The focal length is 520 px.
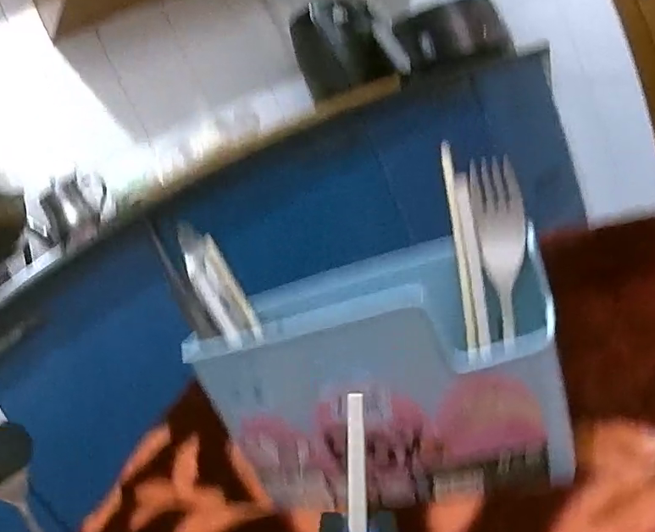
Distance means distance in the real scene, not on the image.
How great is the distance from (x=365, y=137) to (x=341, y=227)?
19.5 centimetres

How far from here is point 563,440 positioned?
22.3cm

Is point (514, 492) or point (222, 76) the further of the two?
point (222, 76)

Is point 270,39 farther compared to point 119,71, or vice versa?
point 270,39

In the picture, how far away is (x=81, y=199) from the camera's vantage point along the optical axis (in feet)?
3.543

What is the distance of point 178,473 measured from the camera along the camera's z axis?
1.279 ft

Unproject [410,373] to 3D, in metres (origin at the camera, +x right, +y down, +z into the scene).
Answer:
(0.037, 0.047, 0.227)

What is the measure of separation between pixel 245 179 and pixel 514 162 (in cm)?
77.5

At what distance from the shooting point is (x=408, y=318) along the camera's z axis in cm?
21.8

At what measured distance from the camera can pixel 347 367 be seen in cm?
23.6

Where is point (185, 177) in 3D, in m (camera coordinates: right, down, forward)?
(-0.217, -0.144, 0.783)

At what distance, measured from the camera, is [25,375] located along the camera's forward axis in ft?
2.148

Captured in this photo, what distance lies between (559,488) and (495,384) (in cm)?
6.3

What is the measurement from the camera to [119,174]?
1224 mm

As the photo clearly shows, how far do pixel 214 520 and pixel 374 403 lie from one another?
0.147 meters

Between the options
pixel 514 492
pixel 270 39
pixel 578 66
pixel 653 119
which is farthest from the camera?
pixel 270 39

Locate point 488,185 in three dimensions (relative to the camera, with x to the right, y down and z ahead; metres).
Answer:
(0.078, -0.042, 0.249)

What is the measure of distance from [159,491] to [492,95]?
3.989 feet

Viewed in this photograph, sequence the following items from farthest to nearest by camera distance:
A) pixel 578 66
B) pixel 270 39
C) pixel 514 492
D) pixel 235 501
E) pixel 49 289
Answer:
pixel 270 39
pixel 578 66
pixel 49 289
pixel 235 501
pixel 514 492

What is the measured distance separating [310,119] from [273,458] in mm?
747

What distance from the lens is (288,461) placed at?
271mm

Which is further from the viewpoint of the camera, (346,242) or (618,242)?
(346,242)

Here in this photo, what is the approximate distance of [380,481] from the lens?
0.831 ft
